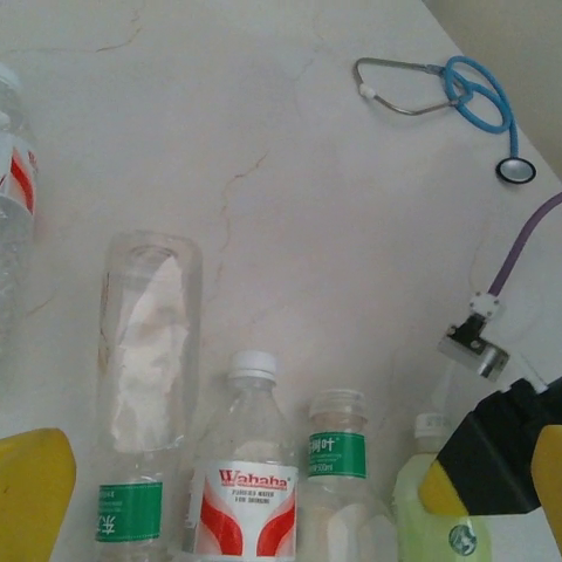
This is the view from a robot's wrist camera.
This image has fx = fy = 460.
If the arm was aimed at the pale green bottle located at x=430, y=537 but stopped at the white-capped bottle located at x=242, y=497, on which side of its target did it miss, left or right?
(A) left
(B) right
A
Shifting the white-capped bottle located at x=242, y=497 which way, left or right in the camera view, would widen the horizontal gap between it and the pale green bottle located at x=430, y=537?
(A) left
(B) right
A
